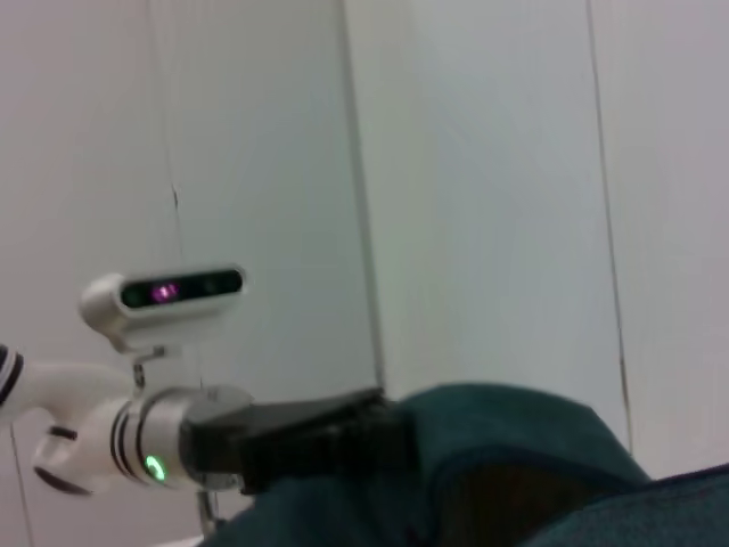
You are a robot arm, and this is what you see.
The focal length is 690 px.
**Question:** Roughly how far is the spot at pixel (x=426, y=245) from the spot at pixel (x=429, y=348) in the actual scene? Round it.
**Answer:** 18 cm

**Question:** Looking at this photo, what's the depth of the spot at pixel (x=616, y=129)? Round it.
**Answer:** 63 cm

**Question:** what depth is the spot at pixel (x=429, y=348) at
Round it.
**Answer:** 115 cm

